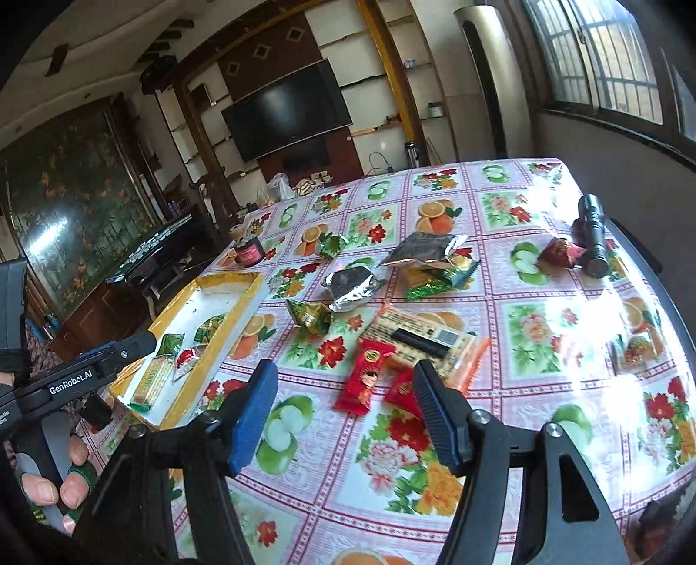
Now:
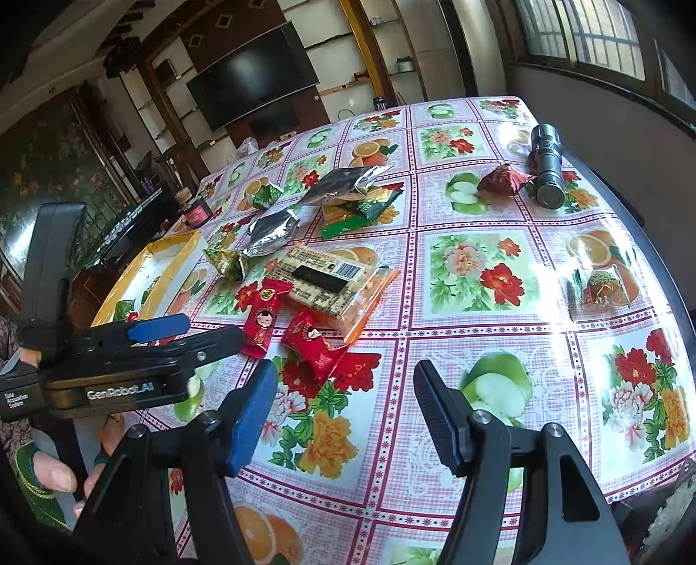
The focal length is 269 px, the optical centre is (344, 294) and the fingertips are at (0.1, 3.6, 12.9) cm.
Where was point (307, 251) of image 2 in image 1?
[401, 314]
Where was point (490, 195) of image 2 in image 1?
[548, 266]
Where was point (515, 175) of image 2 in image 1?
[571, 249]
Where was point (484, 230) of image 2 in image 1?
[548, 300]
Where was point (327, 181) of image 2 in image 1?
[413, 245]
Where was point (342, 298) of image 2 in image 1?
[447, 363]
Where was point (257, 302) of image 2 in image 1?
[362, 363]
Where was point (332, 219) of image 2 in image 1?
[417, 283]
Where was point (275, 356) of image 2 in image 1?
[378, 413]
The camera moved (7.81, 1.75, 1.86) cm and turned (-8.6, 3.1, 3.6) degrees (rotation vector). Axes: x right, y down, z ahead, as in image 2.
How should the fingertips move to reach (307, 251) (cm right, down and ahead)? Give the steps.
Match in image 1: (401, 314)
Lens distortion: small
Without the rotation = (401, 314) rotated by (8.6, -3.1, -3.6) degrees = (386, 270)
Shift in x = 386 - 307 = 79 px
Pixels from centre = 386 - 344 = 42 px
Depth = (focal length × move right - pixels from centre × move ahead) / shift = (269 × 7.81 - 42 × 1.86) / 79 = (2100.89 - 78.12) / 79 = 2022.77 / 79 = 25.6 cm
Right of the camera = (x - centre x) × depth / focal length = (307 - 344) × 25.6 / 269 = -3.5 cm
Down from the camera = (y - centre y) × depth / focal length = (251 - 294) × 25.6 / 269 = -4.1 cm
From the fingertips = (right, down, depth) - fingertips = (-3.5, -4.1, 25.6) - (0.1, 3.6, 12.9) = (-3.6, -7.7, 12.7) cm
Is that point where the fingertips would close? no
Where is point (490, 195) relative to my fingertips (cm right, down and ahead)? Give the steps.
Match in image 1: (548, 266)
Lens distortion: too large to triangulate
Depth by eye ≈ 25.3 cm
Right of the camera ≈ 16.1 cm
Down from the camera ≈ -10.9 cm
From the fingertips = (right, down, depth) - fingertips = (16.1, -10.9, 25.3) - (0.1, 3.6, 12.9) = (16.0, -14.5, 12.4) cm
Is that point where the fingertips would close? no
